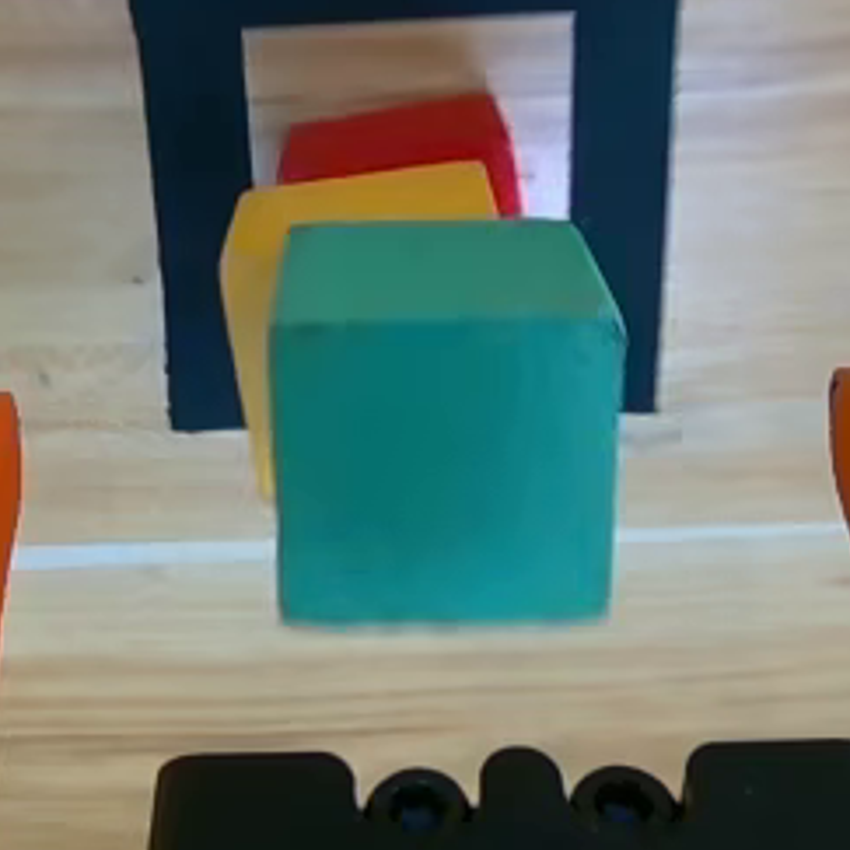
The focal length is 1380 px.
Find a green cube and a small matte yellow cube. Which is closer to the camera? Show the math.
Green cube: at (442, 355), depth ~ 15.5 cm
Small matte yellow cube: at (452, 190), depth ~ 21.5 cm
Compare the depths: 15.5 < 21.5
Answer: green cube
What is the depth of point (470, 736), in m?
0.320
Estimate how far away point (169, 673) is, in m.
0.315
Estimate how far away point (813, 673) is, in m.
0.313
